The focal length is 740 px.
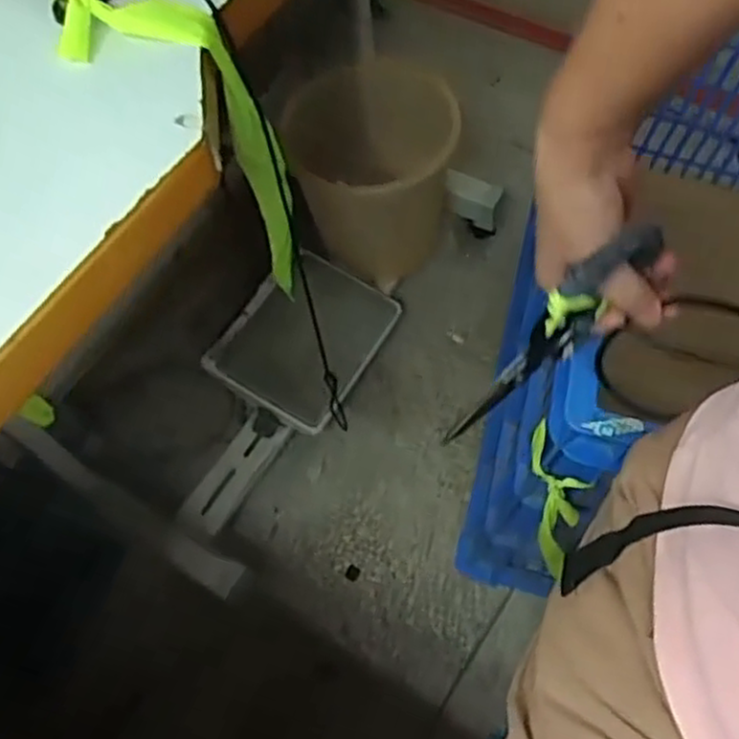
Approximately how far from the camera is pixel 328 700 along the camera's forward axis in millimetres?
1026

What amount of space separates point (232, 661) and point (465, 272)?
73.2 cm

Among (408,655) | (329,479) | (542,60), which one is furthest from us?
(542,60)

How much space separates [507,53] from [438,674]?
122.1 centimetres

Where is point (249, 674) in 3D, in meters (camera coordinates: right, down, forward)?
(-0.165, 0.419, 1.013)

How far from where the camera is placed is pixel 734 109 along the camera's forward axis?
1254mm

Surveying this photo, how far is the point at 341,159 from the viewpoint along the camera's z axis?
52.59 inches

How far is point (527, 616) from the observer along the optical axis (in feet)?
3.13

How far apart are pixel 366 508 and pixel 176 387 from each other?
39.3 cm

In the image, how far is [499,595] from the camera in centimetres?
105.2

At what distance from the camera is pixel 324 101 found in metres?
1.24

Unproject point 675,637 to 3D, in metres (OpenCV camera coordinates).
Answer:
(0.146, 0.127, 0.344)

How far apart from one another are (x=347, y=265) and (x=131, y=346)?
37.9 cm

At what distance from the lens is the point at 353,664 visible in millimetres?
1044

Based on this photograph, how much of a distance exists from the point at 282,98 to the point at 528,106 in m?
0.61

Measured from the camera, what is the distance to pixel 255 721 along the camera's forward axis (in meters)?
1.00

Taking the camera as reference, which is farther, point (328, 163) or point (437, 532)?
point (328, 163)

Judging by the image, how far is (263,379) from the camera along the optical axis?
1.13 meters

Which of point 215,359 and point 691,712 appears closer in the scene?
point 691,712

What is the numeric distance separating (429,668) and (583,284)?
794 mm

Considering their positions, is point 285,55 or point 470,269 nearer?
point 285,55

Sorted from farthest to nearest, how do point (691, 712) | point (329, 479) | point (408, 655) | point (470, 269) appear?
point (470, 269) → point (329, 479) → point (408, 655) → point (691, 712)

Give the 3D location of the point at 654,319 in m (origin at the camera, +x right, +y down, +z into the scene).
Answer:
(0.175, -0.031, 0.452)
